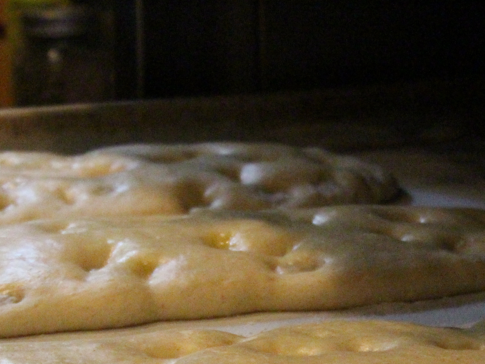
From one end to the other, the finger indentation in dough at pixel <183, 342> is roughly 4 cm.
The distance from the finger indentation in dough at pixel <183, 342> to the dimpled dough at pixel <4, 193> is 16 cm.
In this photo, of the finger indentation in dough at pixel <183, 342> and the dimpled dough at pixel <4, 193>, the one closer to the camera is the finger indentation in dough.
